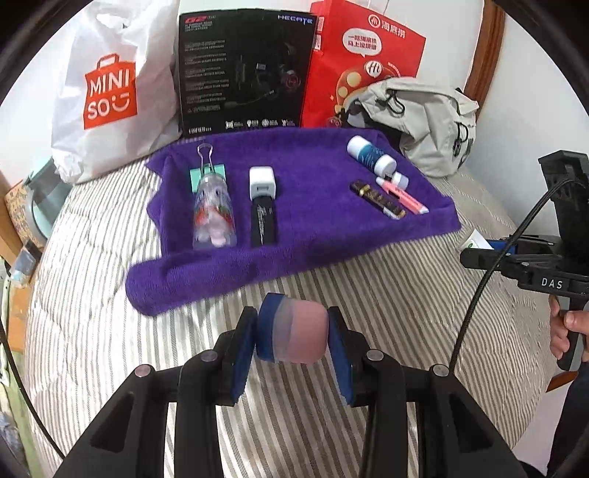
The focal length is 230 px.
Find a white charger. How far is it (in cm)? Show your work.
Pixel: (262, 183)
Edge pixels: (249, 183), (275, 182)
Apparent size = √((275 - 249)² + (183 - 182)²) = 26 px
Real size ≈ 2.7 cm
Distance from the camera = focal length · real size / apparent size = 230 · 2.7 / 26 = 23.9 cm
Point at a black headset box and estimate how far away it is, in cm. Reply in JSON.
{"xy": [242, 63], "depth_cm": 25.0}
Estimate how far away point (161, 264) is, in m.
0.139
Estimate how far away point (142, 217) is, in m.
0.221
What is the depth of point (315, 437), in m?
0.120
